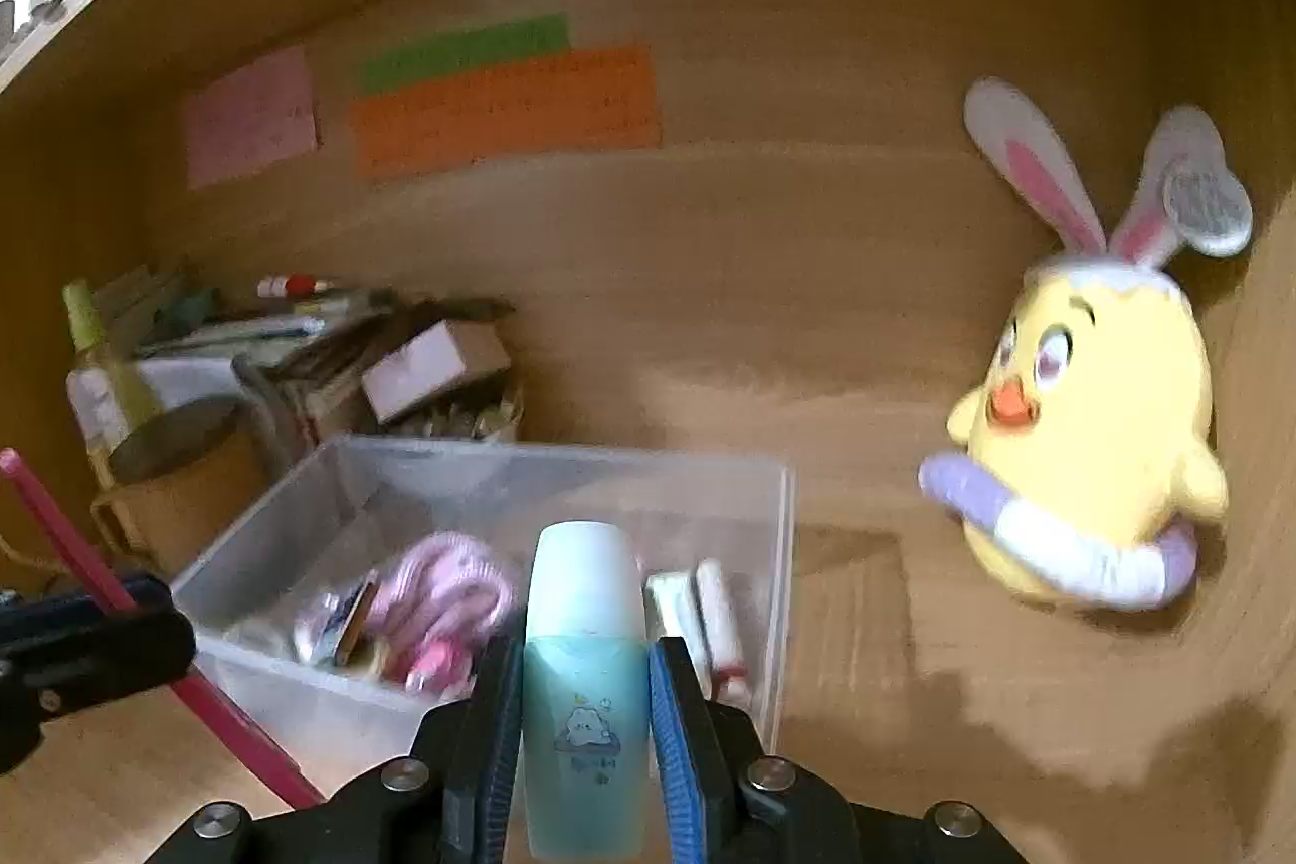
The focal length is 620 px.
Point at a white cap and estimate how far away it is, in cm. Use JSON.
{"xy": [585, 581], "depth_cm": 13.0}
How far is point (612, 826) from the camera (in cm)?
10.8
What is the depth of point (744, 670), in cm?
25.9
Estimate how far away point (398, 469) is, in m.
0.347
